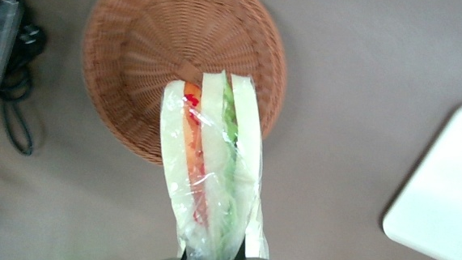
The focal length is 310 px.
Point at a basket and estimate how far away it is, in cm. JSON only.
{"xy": [176, 19], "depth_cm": 45.5}
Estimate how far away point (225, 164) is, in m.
0.143
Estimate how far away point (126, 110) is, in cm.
49.7
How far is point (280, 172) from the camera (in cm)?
53.9
